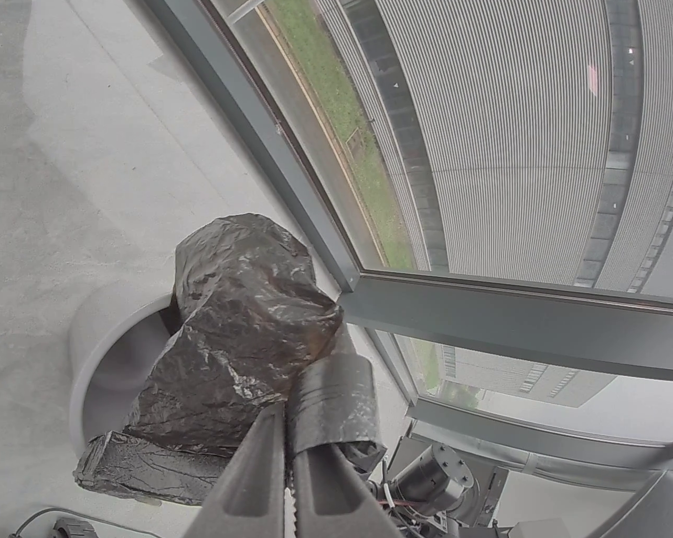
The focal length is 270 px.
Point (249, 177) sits 20.6 in from the camera.
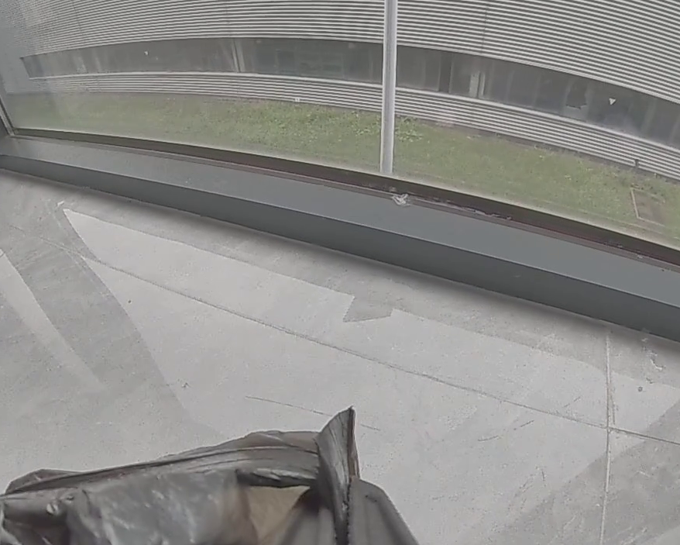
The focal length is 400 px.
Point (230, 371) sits 14.1 in from the camera.
